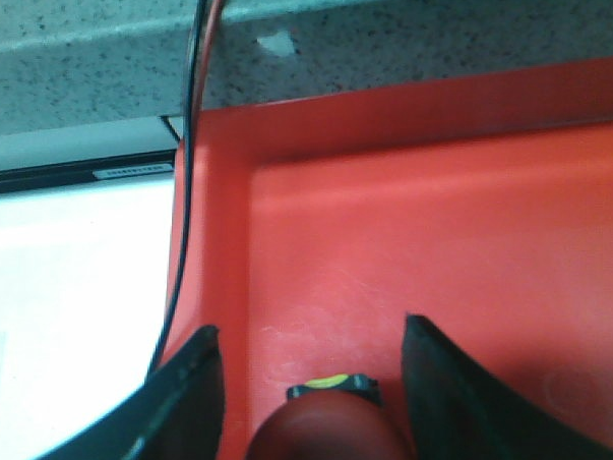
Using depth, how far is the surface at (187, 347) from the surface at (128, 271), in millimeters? ~133 millimeters
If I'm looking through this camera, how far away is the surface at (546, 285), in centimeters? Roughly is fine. About 19 centimeters.
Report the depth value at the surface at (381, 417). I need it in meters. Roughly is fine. Roughly 0.11 meters from the viewpoint.
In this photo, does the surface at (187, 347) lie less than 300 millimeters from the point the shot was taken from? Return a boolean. true
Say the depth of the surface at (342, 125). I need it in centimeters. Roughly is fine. It's 21 centimeters away.
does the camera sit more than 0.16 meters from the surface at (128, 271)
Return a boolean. true
